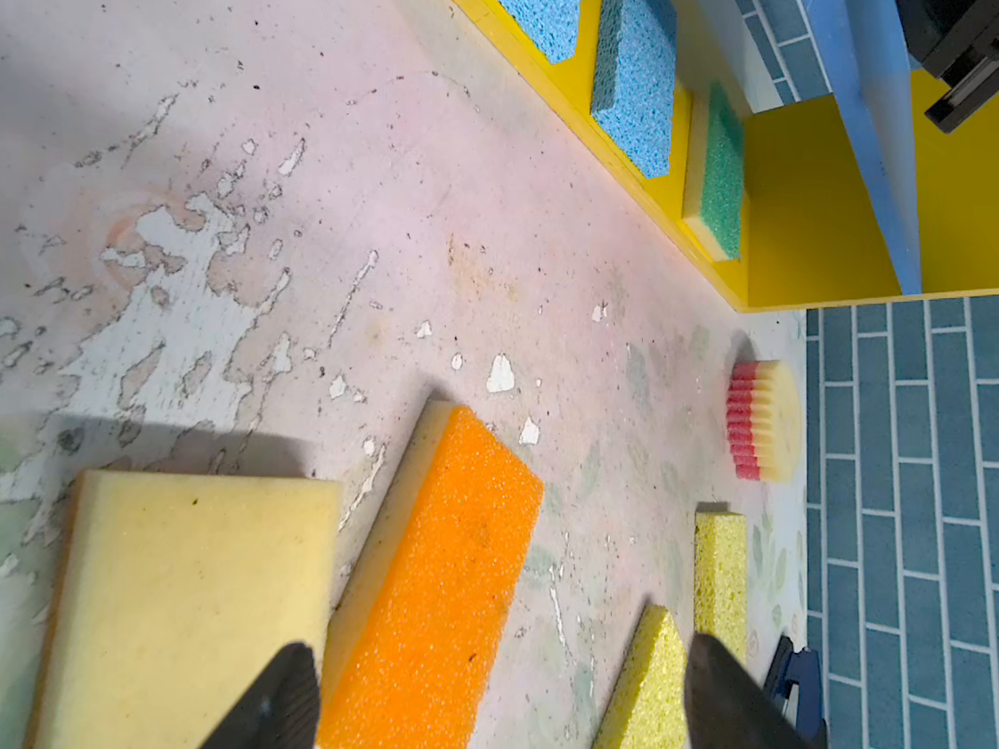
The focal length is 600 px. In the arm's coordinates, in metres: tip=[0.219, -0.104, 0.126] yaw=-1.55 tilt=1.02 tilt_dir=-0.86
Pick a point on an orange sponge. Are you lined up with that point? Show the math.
Orange sponge: pixel (420, 618)
Spot straight below the gripper: (187, 560)
Error right in the picture ≈ 0.083 m
Error up in the picture ≈ -0.036 m
Picture right, in the arm's axes = (cos(yaw), sin(yaw)) = (cos(-1.55), sin(-1.55)) = (0.021, -1.000)
Picture up, in the arm's axes = (-sin(yaw), cos(yaw)) = (1.000, 0.021)
Move = error right × picture right + error up × picture up = 0.083 × (0.021, -1.000) + (-0.036) × (1.000, 0.021) = (-0.034, -0.084) m
Target = tip + move = (0.219, -0.104) + (-0.034, -0.084) = (0.185, -0.188) m
Distance to move = √((-0.034)² + (-0.084)²) = 0.091 m
Lined up (within 0.02 m)? 0.091 ≥ 0.02, so no
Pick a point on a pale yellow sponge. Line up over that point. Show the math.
Pale yellow sponge: pixel (639, 741)
Spot straight below the gripper: (187, 560)
Error right in the picture ≈ 0.266 m
Error up in the picture ≈ -0.151 m
Picture right, in the arm's axes = (cos(yaw), sin(yaw)) = (cos(-1.55), sin(-1.55)) = (0.021, -1.000)
Picture up, in the arm's axes = (-sin(yaw), cos(yaw)) = (1.000, 0.021)
Move = error right × picture right + error up × picture up = 0.266 × (0.021, -1.000) + (-0.151) × (1.000, 0.021) = (-0.145, -0.269) m
Target = tip + move = (0.219, -0.104) + (-0.145, -0.269) = (0.074, -0.373) m
Distance to move = √((-0.145)² + (-0.269)²) = 0.306 m
Already lined up (within 0.02 m)? 0.306 ≥ 0.02, so no
